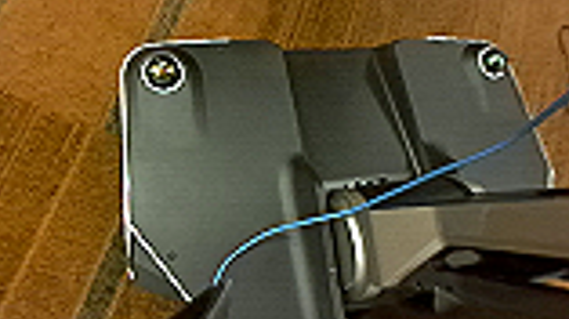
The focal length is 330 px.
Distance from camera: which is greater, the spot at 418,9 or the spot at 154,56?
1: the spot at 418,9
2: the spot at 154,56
1

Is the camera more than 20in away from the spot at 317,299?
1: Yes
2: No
2

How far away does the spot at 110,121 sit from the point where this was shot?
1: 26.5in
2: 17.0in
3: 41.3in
1

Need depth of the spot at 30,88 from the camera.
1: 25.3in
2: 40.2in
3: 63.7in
1

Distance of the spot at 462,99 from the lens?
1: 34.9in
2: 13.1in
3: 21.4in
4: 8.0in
3

